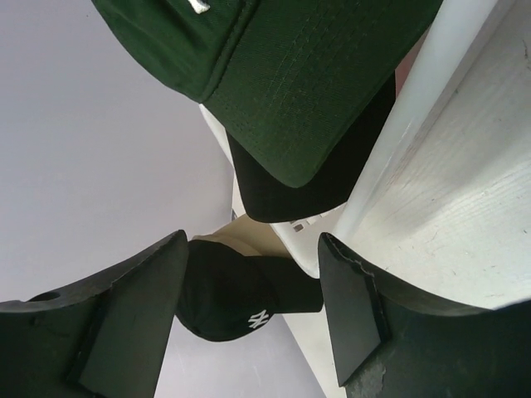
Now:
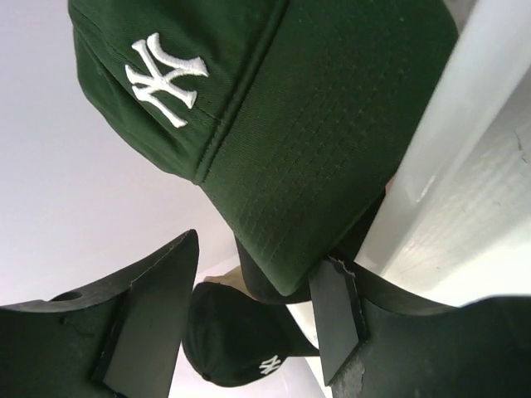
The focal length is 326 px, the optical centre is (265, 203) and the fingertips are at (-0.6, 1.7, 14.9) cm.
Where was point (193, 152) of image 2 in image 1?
[213, 42]
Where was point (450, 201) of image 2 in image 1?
[450, 126]
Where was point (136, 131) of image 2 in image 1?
[150, 27]
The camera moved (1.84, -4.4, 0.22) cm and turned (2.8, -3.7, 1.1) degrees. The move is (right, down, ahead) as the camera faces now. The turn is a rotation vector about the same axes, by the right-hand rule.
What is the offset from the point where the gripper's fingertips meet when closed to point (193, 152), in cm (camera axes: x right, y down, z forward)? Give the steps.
In image 1: (213, 42)
Lens distortion: small
With the camera's turn undone = (213, 42) rotated by (-2.8, 3.7, -1.1) degrees = (232, 63)
Disparity in y = 63 − 152 = -89 px
Pixels from centre = 63 − 203 = -140 px
Depth = (focal length × move down − pixels from centre × move ahead) ÷ disparity = (326 × (-4.4) − (-140) × 0.22) ÷ (-89) = (-1434.4 − (-30.8)) ÷ (-89) = -1403.6 ÷ (-89) = 15.8 cm
Right of the camera = (x − centre x) × depth ÷ focal length = (193 − 265) × 15.8 ÷ 326 = -3.5 cm
Down from the camera = (y − centre y) × depth ÷ focal length = (152 − 203) × 15.8 ÷ 326 = -2.5 cm
From the fingertips = (right, down, depth) − fingertips = (-3.5, -2.5, 15.8) − (-0.6, 1.7, 14.9) = (-2.9, -4.2, 0.9) cm
Between the fingers? no
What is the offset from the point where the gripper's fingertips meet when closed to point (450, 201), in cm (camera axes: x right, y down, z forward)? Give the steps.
In image 1: (450, 126)
Lens distortion: small
With the camera's turn undone = (450, 126) rotated by (-2.8, 3.7, -1.1) degrees = (475, 136)
Disparity in y = 136 − 201 = -65 px
Pixels from centre = 136 − 203 = -67 px
Depth = (focal length × move down − pixels from centre × move ahead) ÷ disparity = (326 × (-4.4) − (-67) × 0.22) ÷ (-65) = (-1434.4 − (-14.74)) ÷ (-65) = -1419.66 ÷ (-65) = 21.8 cm
Right of the camera = (x − centre x) × depth ÷ focal length = (450 − 265) × 21.8 ÷ 326 = 12.4 cm
Down from the camera = (y − centre y) × depth ÷ focal length = (201 − 203) × 21.8 ÷ 326 = -0.1 cm
From the fingertips = (right, down, depth) − fingertips = (12.4, -0.1, 21.8) − (-0.6, 1.7, 14.9) = (13.0, -1.8, 6.9) cm
Between the fingers? no
